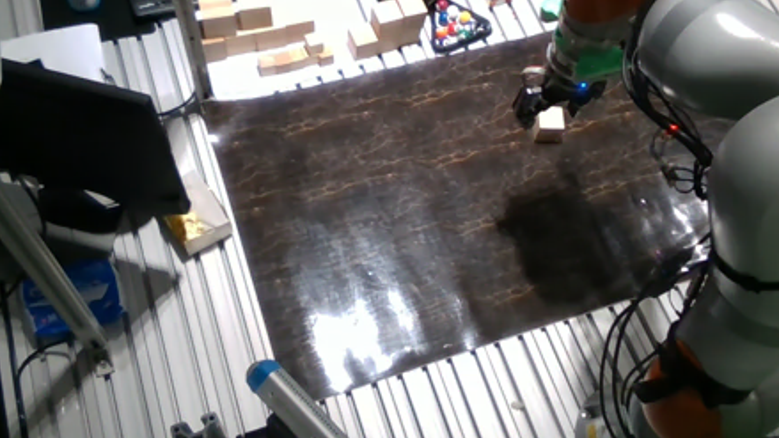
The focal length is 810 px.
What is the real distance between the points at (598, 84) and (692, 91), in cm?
42.6
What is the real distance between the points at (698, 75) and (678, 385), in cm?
36.1
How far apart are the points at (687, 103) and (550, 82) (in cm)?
36.6
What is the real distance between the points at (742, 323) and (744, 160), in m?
0.224
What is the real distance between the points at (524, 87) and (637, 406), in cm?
50.7
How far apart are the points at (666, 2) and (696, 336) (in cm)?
37.6
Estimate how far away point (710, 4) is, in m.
0.842
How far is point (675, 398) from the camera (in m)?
0.946
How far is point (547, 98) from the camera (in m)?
1.255
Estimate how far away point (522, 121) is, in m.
1.307
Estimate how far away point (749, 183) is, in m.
0.717
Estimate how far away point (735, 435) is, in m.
0.946
